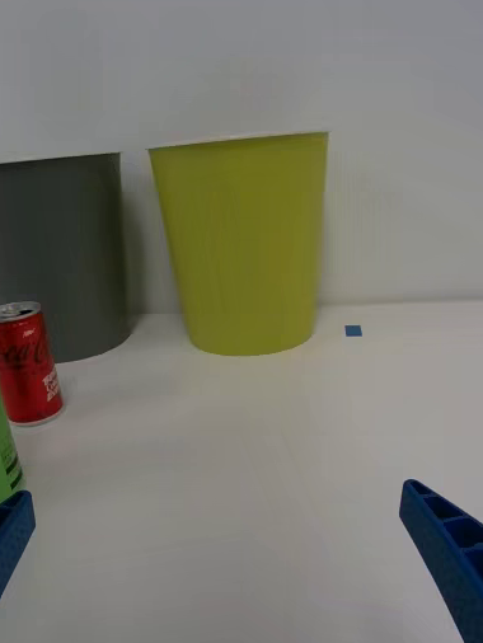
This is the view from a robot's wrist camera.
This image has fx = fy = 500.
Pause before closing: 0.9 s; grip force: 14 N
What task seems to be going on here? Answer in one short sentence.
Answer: It looks like cans are being sorted into bins, though no can is being moved yet.
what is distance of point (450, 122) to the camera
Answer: About 63.1 cm
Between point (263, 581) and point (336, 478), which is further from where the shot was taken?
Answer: Point (336, 478)
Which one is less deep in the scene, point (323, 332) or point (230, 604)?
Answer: Point (230, 604)
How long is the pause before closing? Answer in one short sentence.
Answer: The pause before closing is 0.9 s.
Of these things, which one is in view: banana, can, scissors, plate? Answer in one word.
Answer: Can
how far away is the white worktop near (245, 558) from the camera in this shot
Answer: About 28.5 cm
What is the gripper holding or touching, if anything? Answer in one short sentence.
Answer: The gripper doesn't appear to be holding anything between its open jaws.
